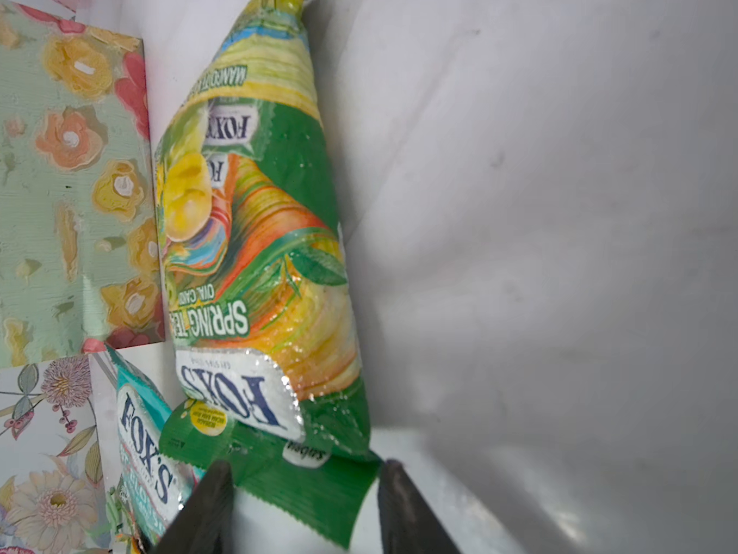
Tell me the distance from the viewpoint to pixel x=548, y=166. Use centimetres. ~8.0 centimetres
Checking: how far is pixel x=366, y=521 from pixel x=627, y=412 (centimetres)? ~8.6 centimetres
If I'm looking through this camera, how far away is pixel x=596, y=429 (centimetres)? ~8.0 centimetres
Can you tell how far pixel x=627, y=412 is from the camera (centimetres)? ~7.7 centimetres
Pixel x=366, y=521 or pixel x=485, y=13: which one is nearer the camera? pixel x=485, y=13
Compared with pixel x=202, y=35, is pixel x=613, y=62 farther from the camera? no
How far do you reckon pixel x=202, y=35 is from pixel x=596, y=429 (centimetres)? ~21.3 centimetres
